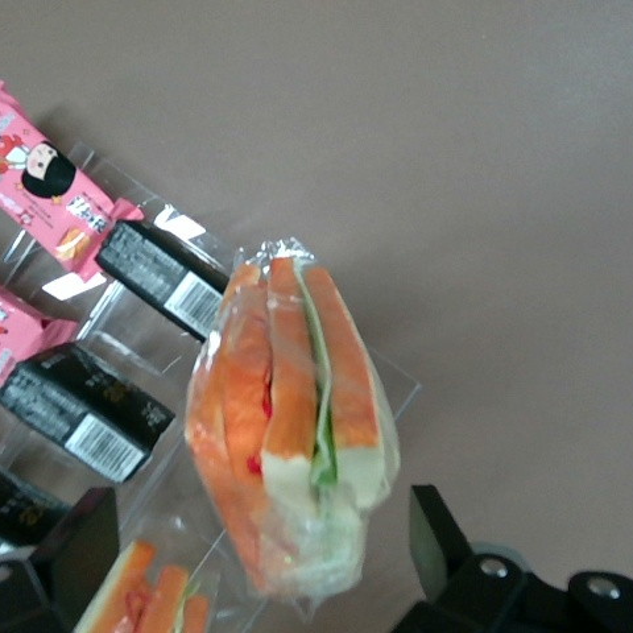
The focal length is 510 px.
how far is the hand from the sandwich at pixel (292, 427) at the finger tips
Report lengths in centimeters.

approx. 3.1 cm

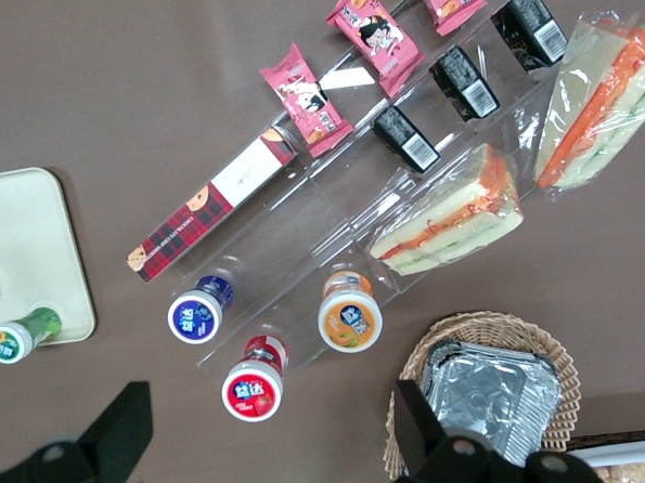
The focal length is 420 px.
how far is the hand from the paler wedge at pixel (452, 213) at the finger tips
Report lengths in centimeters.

approx. 23.6 cm

